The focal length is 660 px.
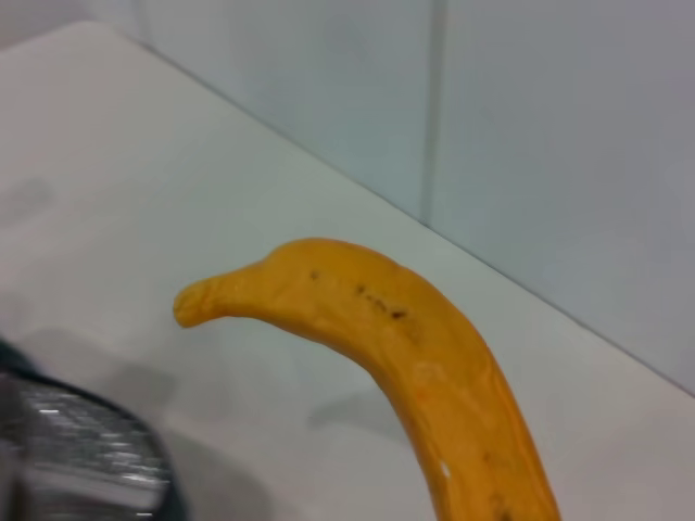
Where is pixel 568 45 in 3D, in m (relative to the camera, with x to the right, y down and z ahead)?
(0.109, -0.111, 0.338)

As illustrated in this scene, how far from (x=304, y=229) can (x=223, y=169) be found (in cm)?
10.6

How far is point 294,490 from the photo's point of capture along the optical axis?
0.376 metres

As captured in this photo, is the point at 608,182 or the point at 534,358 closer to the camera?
the point at 608,182

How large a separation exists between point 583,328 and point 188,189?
1.086ft

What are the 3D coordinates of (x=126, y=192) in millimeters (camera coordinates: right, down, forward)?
(-190, -58, 550)

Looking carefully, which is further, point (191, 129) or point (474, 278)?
point (191, 129)

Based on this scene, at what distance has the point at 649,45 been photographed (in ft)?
1.013

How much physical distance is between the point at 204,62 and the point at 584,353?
1.339 feet

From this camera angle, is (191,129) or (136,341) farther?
(191,129)

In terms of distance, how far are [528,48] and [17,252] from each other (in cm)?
39.1

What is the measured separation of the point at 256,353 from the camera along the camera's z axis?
0.439m

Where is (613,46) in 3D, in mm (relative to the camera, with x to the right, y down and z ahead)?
(125, -105, 322)

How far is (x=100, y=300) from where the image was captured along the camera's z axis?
0.469 meters

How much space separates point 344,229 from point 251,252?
7.6 centimetres

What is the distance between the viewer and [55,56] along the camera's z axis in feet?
2.286

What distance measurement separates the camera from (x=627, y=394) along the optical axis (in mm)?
420

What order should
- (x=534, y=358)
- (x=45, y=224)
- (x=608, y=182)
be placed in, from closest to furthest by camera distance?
(x=608, y=182) → (x=534, y=358) → (x=45, y=224)

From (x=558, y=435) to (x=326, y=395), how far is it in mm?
144

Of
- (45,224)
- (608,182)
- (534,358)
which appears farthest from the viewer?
(45,224)

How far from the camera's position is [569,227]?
0.410m

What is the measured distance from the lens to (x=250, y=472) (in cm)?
38.2

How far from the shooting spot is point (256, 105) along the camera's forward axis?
1.942 ft
